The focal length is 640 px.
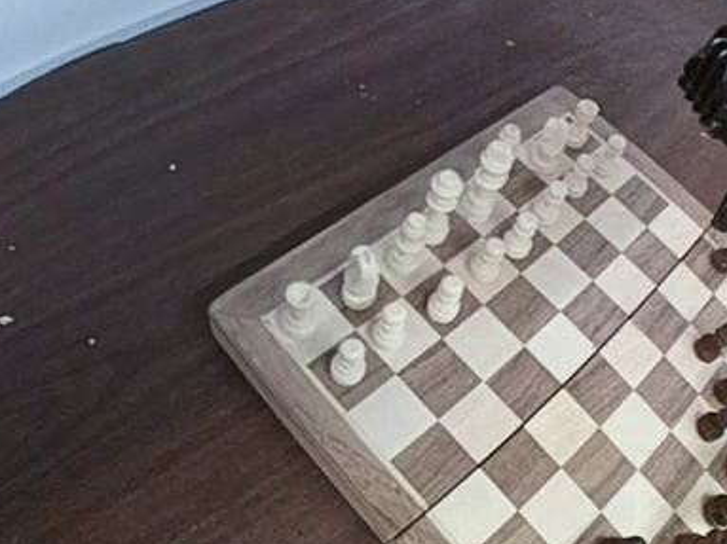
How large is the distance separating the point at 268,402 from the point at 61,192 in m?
0.189

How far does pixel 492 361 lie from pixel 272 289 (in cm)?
11.5

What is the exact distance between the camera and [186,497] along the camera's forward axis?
0.284 metres

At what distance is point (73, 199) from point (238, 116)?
0.121 m

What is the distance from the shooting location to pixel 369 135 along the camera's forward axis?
0.410m

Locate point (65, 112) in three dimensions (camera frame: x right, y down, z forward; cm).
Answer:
(-20.3, -10.9, 39.5)

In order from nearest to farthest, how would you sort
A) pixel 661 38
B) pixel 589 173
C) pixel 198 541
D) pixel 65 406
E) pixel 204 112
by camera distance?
pixel 198 541 → pixel 65 406 → pixel 589 173 → pixel 204 112 → pixel 661 38

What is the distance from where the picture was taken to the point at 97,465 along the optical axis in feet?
0.936

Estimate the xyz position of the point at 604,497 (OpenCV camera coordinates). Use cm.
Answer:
(11.6, 10.8, 28.1)

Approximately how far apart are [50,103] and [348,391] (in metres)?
0.291

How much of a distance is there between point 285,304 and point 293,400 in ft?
0.166

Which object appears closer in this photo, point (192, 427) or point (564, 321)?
point (192, 427)

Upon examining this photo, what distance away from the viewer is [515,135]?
0.336 meters

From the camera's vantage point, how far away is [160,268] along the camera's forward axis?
1.130 ft

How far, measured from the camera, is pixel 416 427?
0.289m

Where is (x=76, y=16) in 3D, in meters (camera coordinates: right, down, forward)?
(-0.213, -0.192, 0.420)

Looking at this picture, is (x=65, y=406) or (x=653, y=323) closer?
(x=65, y=406)

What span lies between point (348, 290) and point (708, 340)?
201 mm

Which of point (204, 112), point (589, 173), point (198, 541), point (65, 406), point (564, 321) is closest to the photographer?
point (198, 541)

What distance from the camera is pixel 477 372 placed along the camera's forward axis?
1.006ft

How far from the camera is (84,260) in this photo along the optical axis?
341mm

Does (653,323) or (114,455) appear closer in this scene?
(114,455)

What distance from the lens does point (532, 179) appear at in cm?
37.5
